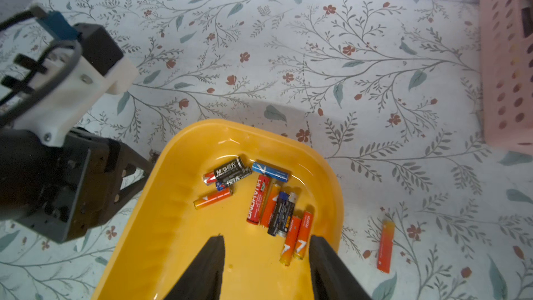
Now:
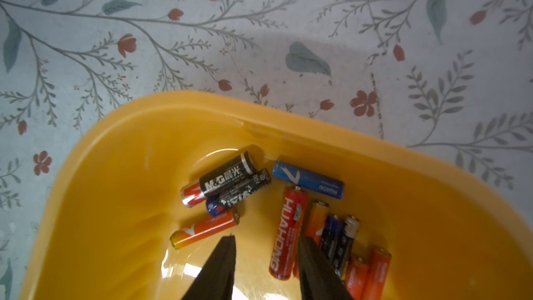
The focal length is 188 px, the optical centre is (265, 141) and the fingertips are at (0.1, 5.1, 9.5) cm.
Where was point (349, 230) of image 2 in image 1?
[290, 198]
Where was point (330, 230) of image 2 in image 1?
[280, 198]
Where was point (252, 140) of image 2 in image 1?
[243, 150]
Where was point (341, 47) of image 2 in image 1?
[291, 108]
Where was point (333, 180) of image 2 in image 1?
[283, 171]
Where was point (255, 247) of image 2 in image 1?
[240, 206]
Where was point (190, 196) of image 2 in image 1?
[207, 177]
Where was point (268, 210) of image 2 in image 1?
[249, 188]
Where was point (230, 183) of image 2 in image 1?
[229, 172]
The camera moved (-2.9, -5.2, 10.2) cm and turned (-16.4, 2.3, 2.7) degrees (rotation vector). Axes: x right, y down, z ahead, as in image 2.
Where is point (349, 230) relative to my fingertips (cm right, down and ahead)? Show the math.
Match in image 1: (290, 198)
Lens distortion: small
Without the rotation = (290, 198) rotated by (16.4, -2.3, -2.7) degrees = (283, 141)
Disparity in y = 141 − 230 = -89 px
Pixels from centre = 141 − 141 = 0 px
Depth = (focal length × move down − pixels from centre × move ahead) ÷ disparity = (188 × (-5.2) − 0 × 10.2) ÷ (-89) = (-977.6 − 0) ÷ (-89) = -977.6 ÷ (-89) = 11.0 cm
Right of the camera ≈ 4.9 cm
Down from the camera ≈ 4.9 cm
From the fingertips = (right, down, depth) − fingertips = (4.9, 4.9, 11.0) − (0.1, 5.1, 9.5) = (4.8, -0.2, 1.5) cm
Between the fingers? maybe
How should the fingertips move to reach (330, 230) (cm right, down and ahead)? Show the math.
Match in image 1: (280, 198)
Lens distortion: small
Without the rotation = (280, 198) rotated by (16.4, -2.3, -2.7) degrees = (273, 142)
Disparity in y = 142 − 230 = -88 px
Pixels from centre = 142 − 141 = 1 px
Depth = (focal length × move down − pixels from centre × move ahead) ÷ disparity = (188 × (-5.2) − 1 × 10.2) ÷ (-88) = (-977.6 − 10.2) ÷ (-88) = -987.8 ÷ (-88) = 11.2 cm
Right of the camera ≈ 3.8 cm
Down from the camera ≈ 4.9 cm
From the fingertips = (right, down, depth) − fingertips = (3.8, 4.9, 11.2) − (0.1, 5.1, 9.5) = (3.7, -0.2, 1.7) cm
Between the fingers? no
